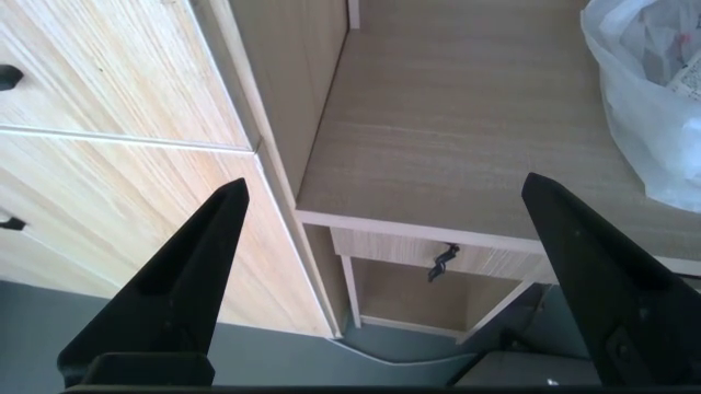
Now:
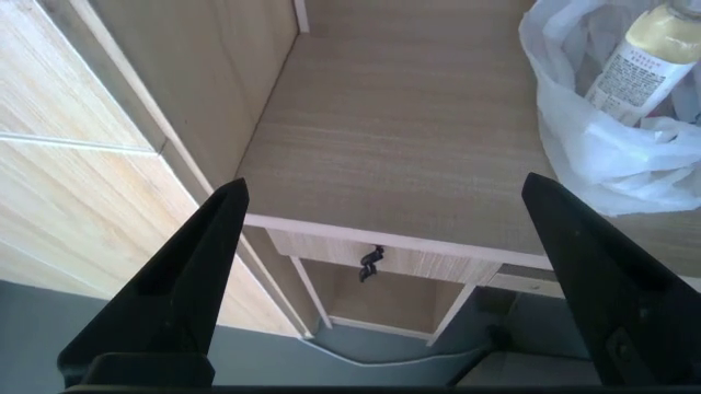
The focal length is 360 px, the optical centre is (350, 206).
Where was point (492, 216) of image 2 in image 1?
hidden
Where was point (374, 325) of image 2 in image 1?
[405, 324]
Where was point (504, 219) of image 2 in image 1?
hidden
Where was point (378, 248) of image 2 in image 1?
[453, 247]
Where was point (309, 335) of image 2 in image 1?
[339, 335]
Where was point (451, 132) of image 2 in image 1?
[519, 129]
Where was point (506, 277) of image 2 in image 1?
hidden
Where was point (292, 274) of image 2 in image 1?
[338, 273]
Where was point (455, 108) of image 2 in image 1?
[518, 105]
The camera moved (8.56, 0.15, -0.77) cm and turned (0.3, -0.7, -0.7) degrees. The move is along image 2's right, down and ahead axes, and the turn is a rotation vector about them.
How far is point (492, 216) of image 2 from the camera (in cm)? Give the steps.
Same point in image 1: hidden, so can't triangulate
Depth ≈ 37.3 cm
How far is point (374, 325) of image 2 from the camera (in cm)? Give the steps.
Same point in image 1: (405, 324)
Lens distortion: small
With the camera's turn undone = (405, 324) rotated by (-0.3, 0.7, 0.7) degrees = (408, 327)
Shift in x = 408 − 374 = 34 px
Pixels from centre = 408 − 350 = 58 px
Depth = (focal length × move right − pixels from centre × move ahead) / shift = (360 × 8.56 − 58 × (-0.77)) / 34 = (3081.6 − (-44.66)) / 34 = 3126.26 / 34 = 91.9 cm
